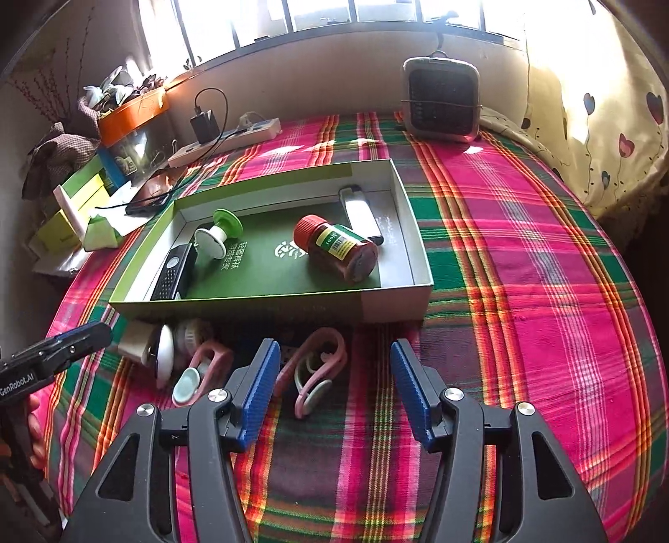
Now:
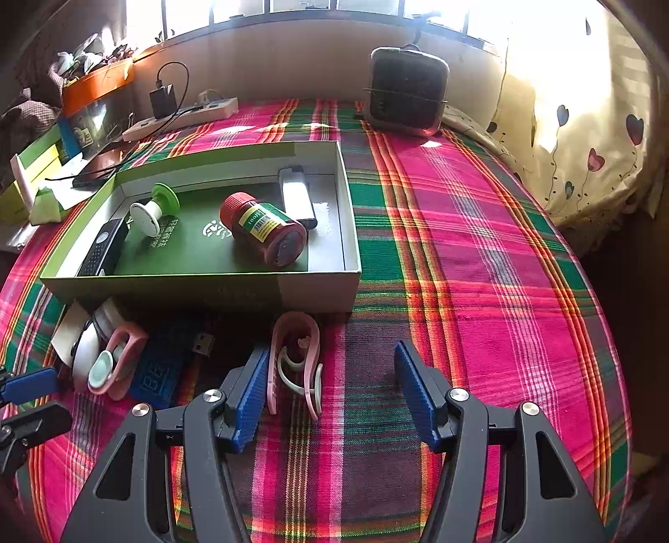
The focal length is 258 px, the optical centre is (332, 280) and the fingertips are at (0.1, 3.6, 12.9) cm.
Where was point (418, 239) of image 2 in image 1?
[475, 247]
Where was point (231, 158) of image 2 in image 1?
[290, 181]
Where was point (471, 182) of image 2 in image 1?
[515, 185]
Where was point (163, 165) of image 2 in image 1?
[222, 190]
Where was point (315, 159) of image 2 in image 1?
[372, 177]
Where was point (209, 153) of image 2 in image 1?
[267, 178]
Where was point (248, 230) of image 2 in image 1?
[327, 250]
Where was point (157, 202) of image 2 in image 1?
[220, 226]
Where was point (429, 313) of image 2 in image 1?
[489, 317]
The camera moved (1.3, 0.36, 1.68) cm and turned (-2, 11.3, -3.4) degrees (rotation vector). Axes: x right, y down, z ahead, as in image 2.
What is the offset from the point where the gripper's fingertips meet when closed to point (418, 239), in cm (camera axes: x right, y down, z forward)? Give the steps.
Same point in image 1: (475, 247)
Lens distortion: too large to triangulate
Depth by eye ≈ 18.2 cm
Right of the camera ≈ 6.4 cm
Down from the camera ≈ -3.1 cm
From the fingertips = (right, down, depth) - fingertips = (6.4, -3.1, 18.2) - (0.1, 3.6, 12.9) = (6.3, -6.7, 5.3) cm
Between the fingers? no
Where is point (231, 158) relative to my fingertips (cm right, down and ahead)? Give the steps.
Same point in image 1: (290, 181)
Lens distortion: too large to triangulate
Depth by eye ≈ 20.2 cm
Right of the camera ≈ -9.2 cm
Down from the camera ≈ -11.1 cm
From the fingertips = (right, down, depth) - fingertips = (-9.2, -11.1, 20.2) - (0.1, 3.6, 12.9) = (-9.3, -14.7, 7.3) cm
Between the fingers? no
